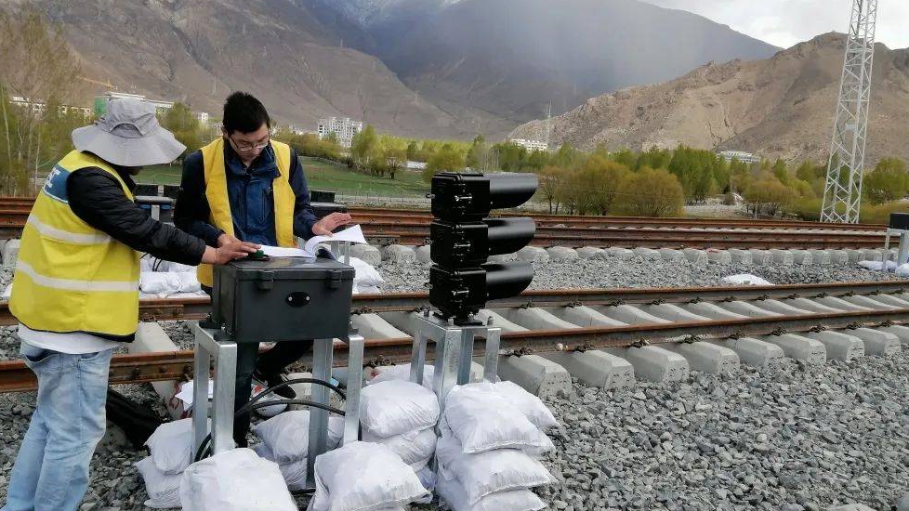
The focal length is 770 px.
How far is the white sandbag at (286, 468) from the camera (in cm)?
425.4
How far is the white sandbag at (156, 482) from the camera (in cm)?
396.1
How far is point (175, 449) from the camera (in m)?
4.06
